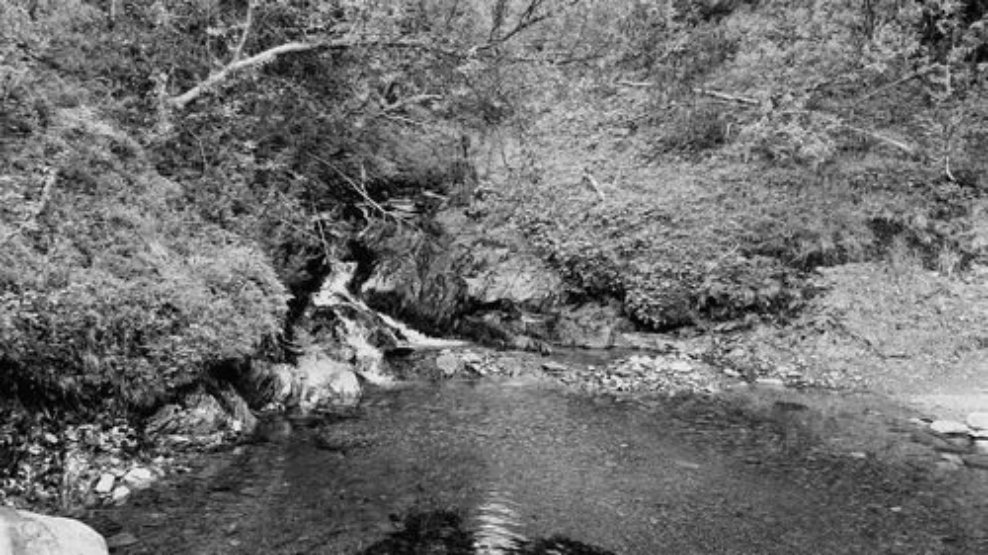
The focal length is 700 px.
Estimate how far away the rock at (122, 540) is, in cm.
563.3
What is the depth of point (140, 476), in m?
6.639
